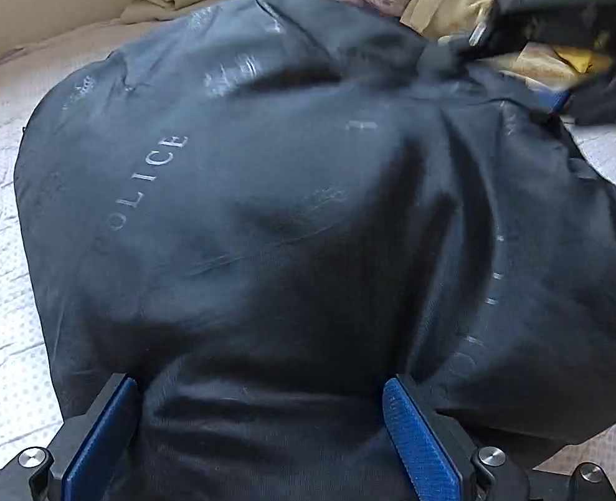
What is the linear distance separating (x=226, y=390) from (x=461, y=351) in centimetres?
7.0

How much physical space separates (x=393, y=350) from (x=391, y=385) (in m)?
0.012

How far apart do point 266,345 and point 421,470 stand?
0.177 ft

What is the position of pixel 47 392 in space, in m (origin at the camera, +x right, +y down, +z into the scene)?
(-0.145, 0.079, 0.169)

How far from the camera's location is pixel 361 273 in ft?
0.378

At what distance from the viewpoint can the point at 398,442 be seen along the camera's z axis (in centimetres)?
9.6

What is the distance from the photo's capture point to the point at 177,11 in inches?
24.88

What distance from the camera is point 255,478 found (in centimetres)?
9.2

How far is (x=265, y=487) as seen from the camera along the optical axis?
91 mm

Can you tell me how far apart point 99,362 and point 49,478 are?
2.18 inches

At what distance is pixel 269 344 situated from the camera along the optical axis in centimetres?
10.3

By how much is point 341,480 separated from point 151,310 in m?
0.074

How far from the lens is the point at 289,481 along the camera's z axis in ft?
0.301

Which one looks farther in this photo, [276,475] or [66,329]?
[66,329]

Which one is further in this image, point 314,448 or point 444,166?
point 444,166

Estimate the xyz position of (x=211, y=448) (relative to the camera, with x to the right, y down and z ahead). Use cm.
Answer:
(-2.6, 5.4, 9.3)

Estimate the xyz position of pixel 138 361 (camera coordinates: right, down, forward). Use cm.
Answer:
(-5.1, 3.4, 10.5)

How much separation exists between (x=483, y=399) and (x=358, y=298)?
49 mm

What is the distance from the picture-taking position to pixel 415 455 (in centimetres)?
8.5

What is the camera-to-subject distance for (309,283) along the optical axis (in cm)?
11.1

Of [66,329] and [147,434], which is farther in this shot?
[66,329]
